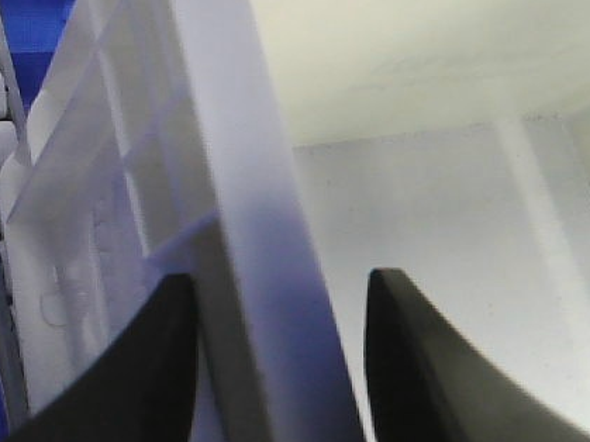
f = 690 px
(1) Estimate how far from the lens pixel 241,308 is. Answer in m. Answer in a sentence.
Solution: The distance between the lens and pixel 241,308 is 0.108 m.
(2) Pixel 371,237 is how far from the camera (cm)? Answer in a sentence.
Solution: Measured from the camera, pixel 371,237 is 38.1 cm away.
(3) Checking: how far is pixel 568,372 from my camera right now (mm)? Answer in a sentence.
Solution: In camera coordinates, pixel 568,372 has a depth of 418 mm.
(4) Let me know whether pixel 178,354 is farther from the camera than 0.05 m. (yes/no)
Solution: Yes.
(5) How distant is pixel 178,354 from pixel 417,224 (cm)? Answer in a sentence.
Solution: The distance of pixel 417,224 from pixel 178,354 is about 30.2 cm.
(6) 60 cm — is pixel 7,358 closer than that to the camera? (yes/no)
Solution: Yes.
